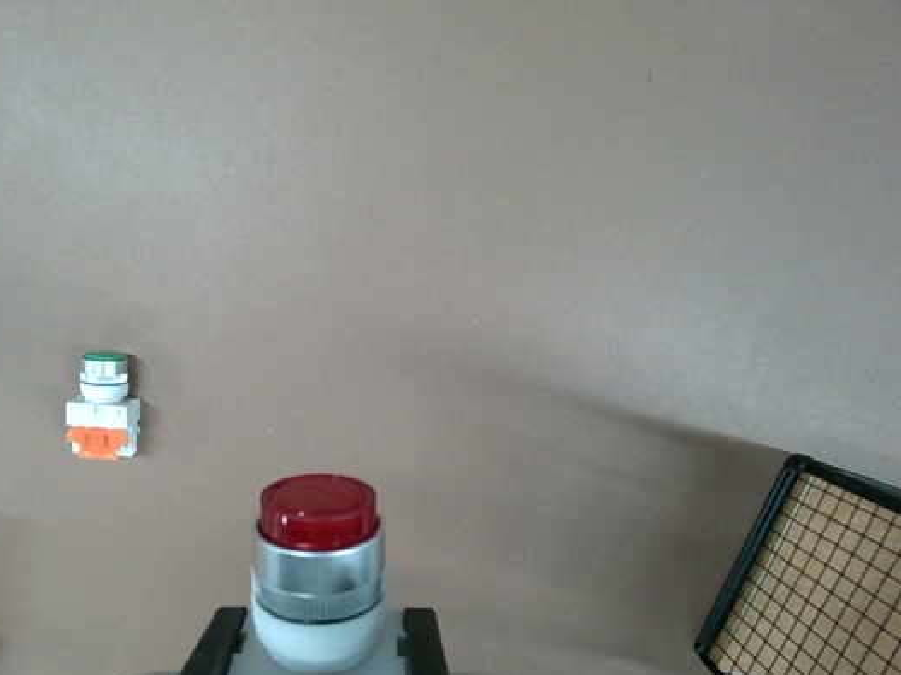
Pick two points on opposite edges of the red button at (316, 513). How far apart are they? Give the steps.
True size ≈ 2.2 cm
Edge pixels: (262, 513), (375, 513)
Size in pixels = 375 - 262 = 113 px
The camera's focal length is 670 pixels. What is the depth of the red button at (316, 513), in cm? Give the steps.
Depth = focal length · true size / size in pixels = 670 · 2.2 / 113 = 13.0 cm
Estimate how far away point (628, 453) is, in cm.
44.0
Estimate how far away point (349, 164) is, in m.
0.393
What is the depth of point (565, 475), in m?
0.442
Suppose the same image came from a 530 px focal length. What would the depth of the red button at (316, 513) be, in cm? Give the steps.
Depth = focal length · true size / size in pixels = 530 · 2.2 / 113 = 10.3 cm
